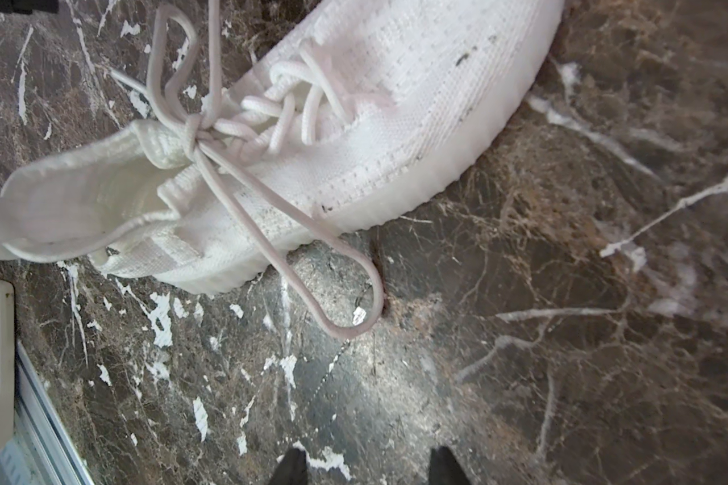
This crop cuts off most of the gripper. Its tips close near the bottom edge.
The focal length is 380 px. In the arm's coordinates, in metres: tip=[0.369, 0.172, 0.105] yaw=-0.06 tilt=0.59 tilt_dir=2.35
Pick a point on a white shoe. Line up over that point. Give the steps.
White shoe: pixel (386, 92)
Where the gripper would land: (454, 351)
Error right in the picture ≈ -0.022 m
Error up in the picture ≈ 0.106 m
Picture right, in the arm's axes = (cos(yaw), sin(yaw)) = (cos(-0.06), sin(-0.06)) = (0.998, -0.060)
Picture up, in the arm's axes = (-sin(yaw), cos(yaw)) = (0.060, 0.998)
Move = error right × picture right + error up × picture up = -0.022 × (0.998, -0.060) + 0.106 × (0.060, 0.998) = (-0.016, 0.107) m
Target = tip + move = (0.369, 0.172) + (-0.016, 0.107) = (0.353, 0.279) m
Distance to move = √((-0.016)² + 0.107²) = 0.108 m
Lined up to begin with (within 0.02 m)? 0.108 ≥ 0.02, so no
